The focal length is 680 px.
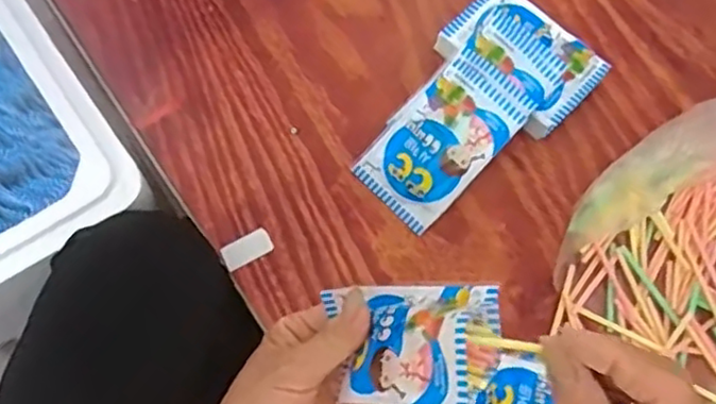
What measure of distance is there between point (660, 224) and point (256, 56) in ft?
1.007

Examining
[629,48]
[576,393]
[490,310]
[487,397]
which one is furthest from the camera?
[629,48]

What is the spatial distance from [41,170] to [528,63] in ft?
1.292

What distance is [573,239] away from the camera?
0.439 m

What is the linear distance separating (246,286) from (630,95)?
1.009ft

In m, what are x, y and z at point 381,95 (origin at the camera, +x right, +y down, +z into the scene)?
(0.017, -0.077, 0.492)

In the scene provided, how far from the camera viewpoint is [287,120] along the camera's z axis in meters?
0.484

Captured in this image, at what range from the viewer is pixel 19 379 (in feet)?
1.315

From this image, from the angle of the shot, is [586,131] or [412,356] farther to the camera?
[586,131]

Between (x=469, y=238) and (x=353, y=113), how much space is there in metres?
0.121

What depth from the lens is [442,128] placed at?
1.493 feet

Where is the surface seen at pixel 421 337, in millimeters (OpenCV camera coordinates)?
(28, 61, 307)

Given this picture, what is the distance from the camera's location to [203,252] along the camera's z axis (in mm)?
430

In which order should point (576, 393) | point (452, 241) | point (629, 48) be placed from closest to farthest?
point (576, 393)
point (452, 241)
point (629, 48)

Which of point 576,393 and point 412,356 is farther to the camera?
point 412,356

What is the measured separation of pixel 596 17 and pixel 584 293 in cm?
21.7

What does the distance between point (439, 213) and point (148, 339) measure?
204 mm

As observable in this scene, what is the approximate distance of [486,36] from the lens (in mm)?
467

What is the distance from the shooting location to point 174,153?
47.2 centimetres

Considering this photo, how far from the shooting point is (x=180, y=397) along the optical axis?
0.440 meters

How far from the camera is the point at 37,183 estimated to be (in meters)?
0.558

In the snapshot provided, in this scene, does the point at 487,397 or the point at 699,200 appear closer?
the point at 487,397

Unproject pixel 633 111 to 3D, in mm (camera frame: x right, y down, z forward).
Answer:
(200, -66, 496)
